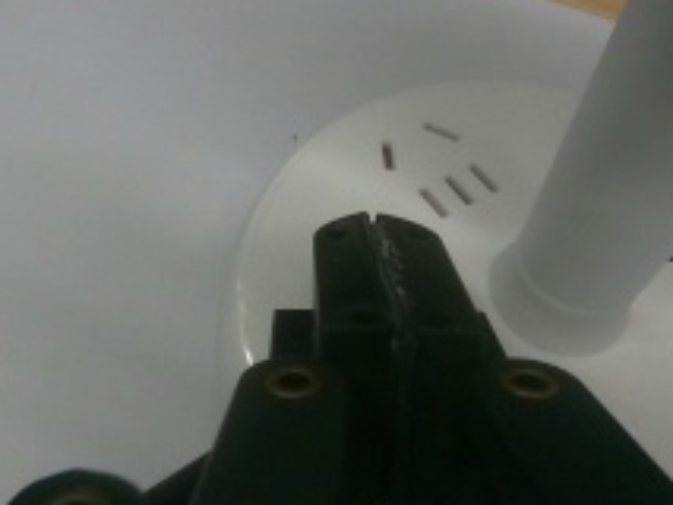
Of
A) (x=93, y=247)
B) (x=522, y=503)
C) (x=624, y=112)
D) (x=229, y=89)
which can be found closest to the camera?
(x=522, y=503)

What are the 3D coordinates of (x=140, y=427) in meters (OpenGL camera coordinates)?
(-0.039, -0.035, -0.134)

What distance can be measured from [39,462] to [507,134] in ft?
0.376

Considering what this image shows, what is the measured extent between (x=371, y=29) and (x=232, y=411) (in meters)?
0.171

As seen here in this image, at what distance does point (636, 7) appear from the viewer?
3.13 inches

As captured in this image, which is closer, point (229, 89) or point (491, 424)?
point (491, 424)

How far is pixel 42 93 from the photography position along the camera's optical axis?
0.608ft

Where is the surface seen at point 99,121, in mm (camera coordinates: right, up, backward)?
(-64, 35, -181)

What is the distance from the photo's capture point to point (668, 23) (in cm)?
7.5

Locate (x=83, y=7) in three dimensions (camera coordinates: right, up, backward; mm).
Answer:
(-79, 77, -209)

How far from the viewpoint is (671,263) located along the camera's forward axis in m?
0.130

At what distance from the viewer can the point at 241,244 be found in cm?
12.7

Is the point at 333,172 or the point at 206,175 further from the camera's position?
the point at 206,175

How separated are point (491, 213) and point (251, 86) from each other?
0.297ft

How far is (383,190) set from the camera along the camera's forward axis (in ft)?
0.444

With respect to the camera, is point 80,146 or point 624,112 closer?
point 624,112

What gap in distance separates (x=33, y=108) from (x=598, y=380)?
154 millimetres

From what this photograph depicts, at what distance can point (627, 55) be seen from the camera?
3.23 inches

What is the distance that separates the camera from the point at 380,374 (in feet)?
0.254

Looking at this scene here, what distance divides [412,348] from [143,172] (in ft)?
0.381

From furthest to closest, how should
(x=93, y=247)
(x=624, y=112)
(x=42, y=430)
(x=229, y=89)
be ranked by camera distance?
(x=229, y=89) → (x=93, y=247) → (x=42, y=430) → (x=624, y=112)

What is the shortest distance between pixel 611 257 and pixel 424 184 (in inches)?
1.69

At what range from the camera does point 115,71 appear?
7.62 inches
